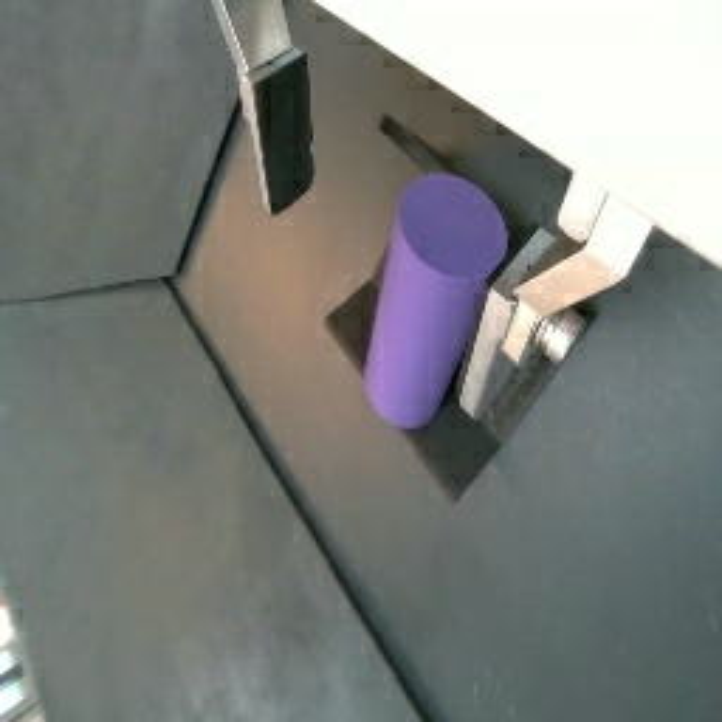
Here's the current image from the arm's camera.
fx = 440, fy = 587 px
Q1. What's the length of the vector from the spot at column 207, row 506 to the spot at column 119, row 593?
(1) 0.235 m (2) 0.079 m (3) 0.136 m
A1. (2) 0.079 m

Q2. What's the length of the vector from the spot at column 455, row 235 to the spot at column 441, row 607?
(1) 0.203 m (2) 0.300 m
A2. (1) 0.203 m

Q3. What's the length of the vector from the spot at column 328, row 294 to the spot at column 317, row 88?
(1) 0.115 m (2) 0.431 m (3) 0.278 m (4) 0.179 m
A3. (1) 0.115 m

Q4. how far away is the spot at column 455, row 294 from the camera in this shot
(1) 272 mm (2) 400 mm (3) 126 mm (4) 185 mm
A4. (4) 185 mm

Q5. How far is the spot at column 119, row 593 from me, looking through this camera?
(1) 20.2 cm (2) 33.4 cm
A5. (2) 33.4 cm

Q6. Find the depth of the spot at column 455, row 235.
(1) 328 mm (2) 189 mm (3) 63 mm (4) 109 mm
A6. (2) 189 mm

